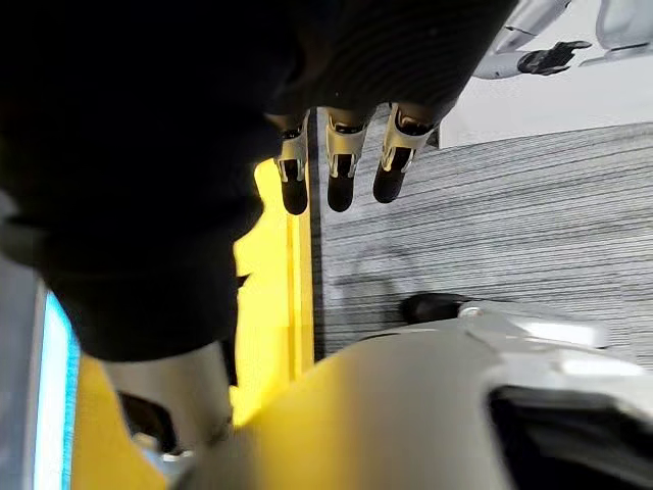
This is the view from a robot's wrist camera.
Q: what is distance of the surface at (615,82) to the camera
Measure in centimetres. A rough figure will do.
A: 39 centimetres.
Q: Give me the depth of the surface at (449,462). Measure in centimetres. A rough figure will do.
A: 9 centimetres.
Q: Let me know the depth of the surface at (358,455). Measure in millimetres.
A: 79 millimetres.
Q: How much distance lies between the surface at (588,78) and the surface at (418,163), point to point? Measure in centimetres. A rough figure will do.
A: 25 centimetres.
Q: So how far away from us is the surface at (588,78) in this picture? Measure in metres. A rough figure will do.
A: 0.39 metres.
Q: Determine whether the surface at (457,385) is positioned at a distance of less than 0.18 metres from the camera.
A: Yep.
